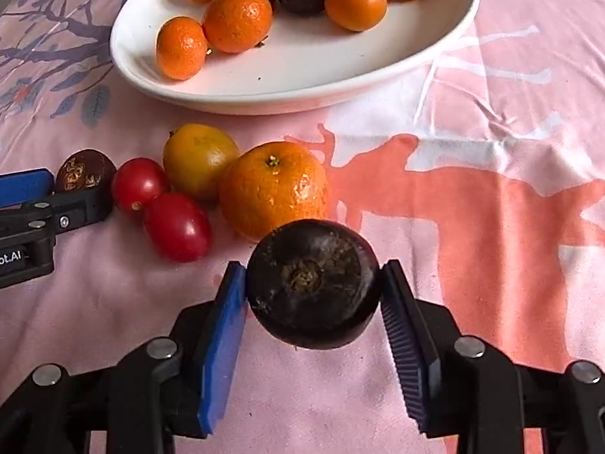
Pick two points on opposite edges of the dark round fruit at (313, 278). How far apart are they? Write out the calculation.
Actual size ≈ 3.9 cm
Edges: (313, 219), (313, 349)
Size in pixels = 349 − 219 = 130 px
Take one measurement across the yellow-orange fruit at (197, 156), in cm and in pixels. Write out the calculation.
Actual size ≈ 3.3 cm
Edges: (179, 191), (214, 127)
Size in pixels = √((214 − 179)² + (191 − 127)²) = 73 px
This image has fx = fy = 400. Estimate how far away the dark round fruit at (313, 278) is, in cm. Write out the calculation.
Distance from the camera = focal length × actual size / size in pixels = 400 × 3.9 / 130 = 12.0 cm
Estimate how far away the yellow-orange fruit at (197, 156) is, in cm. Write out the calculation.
Distance from the camera = focal length × actual size / size in pixels = 400 × 3.3 / 73 = 18.1 cm
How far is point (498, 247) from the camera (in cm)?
15.5
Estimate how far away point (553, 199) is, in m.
0.16
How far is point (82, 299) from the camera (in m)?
0.17
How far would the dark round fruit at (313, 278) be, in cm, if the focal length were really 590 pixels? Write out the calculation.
Distance from the camera = focal length × actual size / size in pixels = 590 × 3.9 / 130 = 17.7 cm
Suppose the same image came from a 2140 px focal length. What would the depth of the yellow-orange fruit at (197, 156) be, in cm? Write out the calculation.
Distance from the camera = focal length × actual size / size in pixels = 2140 × 3.3 / 73 = 96.7 cm
